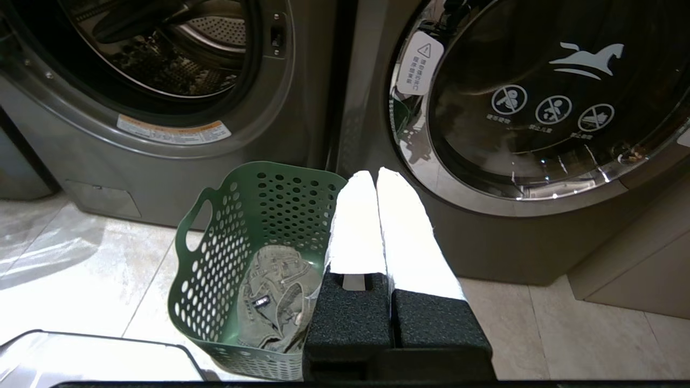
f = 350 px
Which would the camera see as farther away: the surface at (207,266) or the surface at (288,285)? Reply in plain English.
Answer:
Checking the surface at (207,266) against the surface at (288,285), the farther from the camera turns out to be the surface at (288,285).
what depth is the surface at (222,175) at
In cm, please. Round it. Reply in plain English.
Answer:
The range from the camera to the surface at (222,175) is 81 cm.
Quick one: depth of the surface at (501,207)? In cm, please. Round it. Reply in plain English.
Answer:
Measured from the camera, the surface at (501,207) is 73 cm away.
